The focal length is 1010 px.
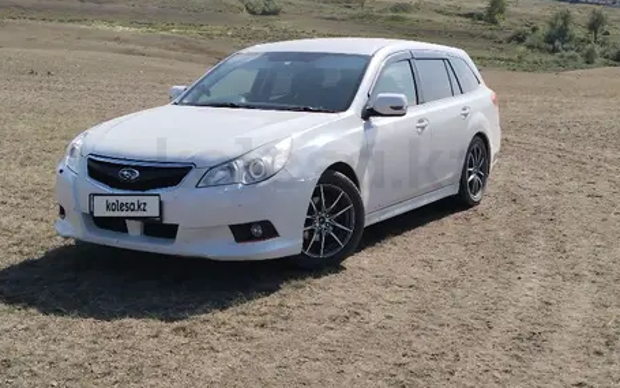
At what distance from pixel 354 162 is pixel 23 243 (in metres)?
2.37

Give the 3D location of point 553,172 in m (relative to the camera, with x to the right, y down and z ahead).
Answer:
(2.63, -0.24, 10.81)

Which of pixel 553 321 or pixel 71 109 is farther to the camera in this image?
pixel 71 109

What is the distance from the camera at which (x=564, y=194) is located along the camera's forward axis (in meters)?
9.61

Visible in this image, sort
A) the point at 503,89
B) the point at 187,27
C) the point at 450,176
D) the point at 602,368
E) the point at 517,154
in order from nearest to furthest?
the point at 602,368, the point at 450,176, the point at 517,154, the point at 503,89, the point at 187,27

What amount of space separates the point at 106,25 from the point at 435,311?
118 ft

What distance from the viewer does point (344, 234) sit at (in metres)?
6.74

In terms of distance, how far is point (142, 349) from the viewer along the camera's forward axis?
16.6ft

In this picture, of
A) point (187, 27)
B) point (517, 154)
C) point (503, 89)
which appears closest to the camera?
point (517, 154)

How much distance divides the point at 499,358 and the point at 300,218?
168 centimetres

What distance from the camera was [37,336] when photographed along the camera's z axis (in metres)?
5.18

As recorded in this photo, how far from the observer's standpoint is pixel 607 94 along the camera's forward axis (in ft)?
70.9

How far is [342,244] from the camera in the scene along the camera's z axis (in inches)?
265

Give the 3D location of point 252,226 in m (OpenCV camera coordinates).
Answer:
(-0.35, 0.20, 6.10)

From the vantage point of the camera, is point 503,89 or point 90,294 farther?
point 503,89

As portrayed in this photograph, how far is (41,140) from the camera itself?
36.5 ft

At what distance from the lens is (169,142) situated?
628 centimetres

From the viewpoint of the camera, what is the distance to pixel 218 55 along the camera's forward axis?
93.9 feet

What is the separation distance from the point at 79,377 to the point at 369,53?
13.0 ft

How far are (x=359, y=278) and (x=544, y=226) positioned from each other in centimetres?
236

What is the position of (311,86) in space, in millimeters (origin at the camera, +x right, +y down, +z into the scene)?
(10, -804, 7484)

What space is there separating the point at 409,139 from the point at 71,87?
10474 mm

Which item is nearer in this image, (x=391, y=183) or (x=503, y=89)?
(x=391, y=183)
